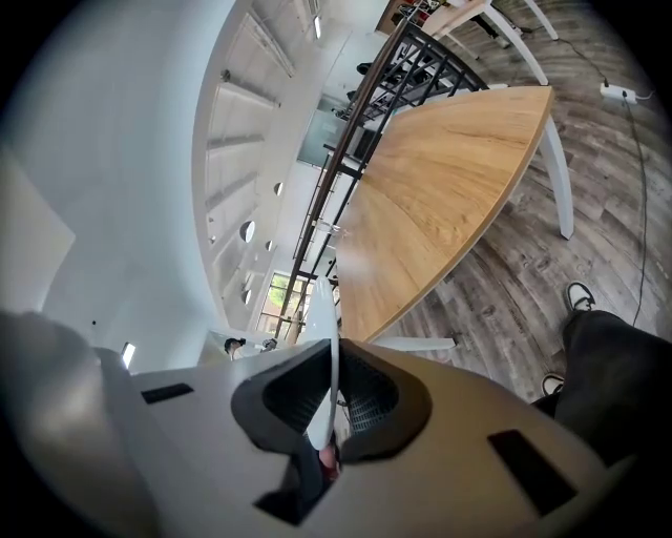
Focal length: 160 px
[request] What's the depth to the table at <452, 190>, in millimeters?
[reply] 313 millimeters
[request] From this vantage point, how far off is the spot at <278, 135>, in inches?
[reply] 162.4 inches
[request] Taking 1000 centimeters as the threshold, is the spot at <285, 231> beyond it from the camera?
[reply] no
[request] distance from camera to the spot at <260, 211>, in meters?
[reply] 5.668 meters
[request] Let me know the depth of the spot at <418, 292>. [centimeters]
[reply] 35.1 centimeters
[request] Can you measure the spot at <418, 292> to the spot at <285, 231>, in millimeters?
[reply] 6615 millimeters
